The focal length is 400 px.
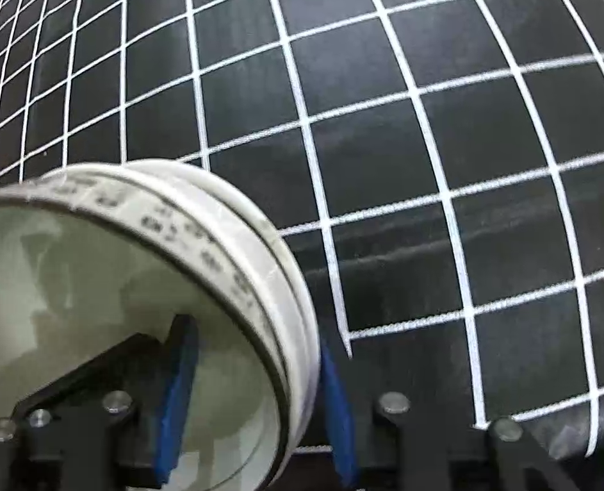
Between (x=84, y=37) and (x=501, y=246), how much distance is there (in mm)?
290

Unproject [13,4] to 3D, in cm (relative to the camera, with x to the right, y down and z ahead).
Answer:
(-30.1, -25.9, 27.3)

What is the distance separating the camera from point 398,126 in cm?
15.8

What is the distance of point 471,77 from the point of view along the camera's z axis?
5.93 inches

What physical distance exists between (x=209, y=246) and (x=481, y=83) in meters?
0.141

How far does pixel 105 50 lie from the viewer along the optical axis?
213mm

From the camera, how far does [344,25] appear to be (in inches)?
6.63

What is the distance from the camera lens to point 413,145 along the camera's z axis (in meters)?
0.155

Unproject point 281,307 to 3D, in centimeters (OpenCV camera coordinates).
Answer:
(-0.4, 1.4, 8.7)

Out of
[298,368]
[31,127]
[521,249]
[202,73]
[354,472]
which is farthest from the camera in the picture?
[31,127]

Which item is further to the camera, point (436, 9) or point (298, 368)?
point (436, 9)

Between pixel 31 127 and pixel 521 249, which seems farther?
pixel 31 127

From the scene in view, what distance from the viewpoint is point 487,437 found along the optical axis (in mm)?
71

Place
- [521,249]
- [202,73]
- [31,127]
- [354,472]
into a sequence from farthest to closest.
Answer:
[31,127]
[202,73]
[521,249]
[354,472]

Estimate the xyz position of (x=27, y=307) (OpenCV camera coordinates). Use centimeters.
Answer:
(-9.0, 2.2, 10.6)

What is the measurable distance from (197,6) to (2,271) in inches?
7.23

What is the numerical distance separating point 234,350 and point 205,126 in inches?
4.65

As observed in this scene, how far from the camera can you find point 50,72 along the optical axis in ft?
0.748

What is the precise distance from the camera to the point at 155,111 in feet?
0.635

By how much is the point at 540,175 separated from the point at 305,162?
0.103 meters

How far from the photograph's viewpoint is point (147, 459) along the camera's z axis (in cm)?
6.2

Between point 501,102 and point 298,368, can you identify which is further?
point 501,102

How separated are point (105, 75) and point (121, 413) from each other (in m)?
0.218
